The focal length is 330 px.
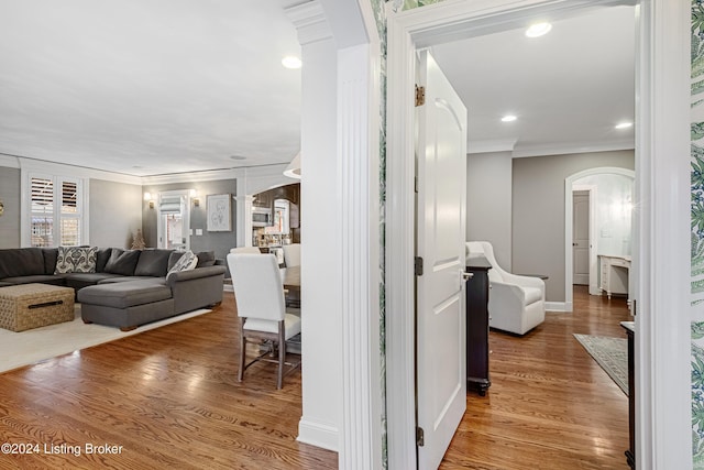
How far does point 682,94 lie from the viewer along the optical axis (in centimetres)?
108

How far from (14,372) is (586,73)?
5.41 meters

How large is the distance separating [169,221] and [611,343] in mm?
8597

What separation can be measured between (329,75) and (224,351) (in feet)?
9.24

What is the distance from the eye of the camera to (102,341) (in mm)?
3576

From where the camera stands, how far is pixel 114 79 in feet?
9.66

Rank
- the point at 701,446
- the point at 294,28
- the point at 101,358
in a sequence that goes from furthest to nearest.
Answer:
1. the point at 101,358
2. the point at 294,28
3. the point at 701,446

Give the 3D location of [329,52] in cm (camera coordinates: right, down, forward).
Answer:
(-13, -102, 184)

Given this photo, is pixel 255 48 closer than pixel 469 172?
Yes

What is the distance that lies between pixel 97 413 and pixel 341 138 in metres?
2.44

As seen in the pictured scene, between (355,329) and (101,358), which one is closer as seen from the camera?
(355,329)

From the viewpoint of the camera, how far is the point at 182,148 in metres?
5.41

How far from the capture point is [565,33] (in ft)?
7.29

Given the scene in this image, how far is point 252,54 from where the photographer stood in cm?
254

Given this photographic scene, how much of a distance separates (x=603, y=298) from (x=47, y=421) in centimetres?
741

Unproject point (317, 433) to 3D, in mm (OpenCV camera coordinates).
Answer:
(-196, 1123, 1879)

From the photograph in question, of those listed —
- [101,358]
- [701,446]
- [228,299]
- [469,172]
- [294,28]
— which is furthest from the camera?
[228,299]

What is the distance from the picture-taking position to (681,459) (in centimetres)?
110

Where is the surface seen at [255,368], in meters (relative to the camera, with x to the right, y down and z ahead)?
(-0.86, 1.18, 2.95)

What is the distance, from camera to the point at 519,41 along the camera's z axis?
90.7 inches

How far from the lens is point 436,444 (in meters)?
1.61

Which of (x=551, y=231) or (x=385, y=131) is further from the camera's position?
(x=551, y=231)

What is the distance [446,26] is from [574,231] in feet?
23.8
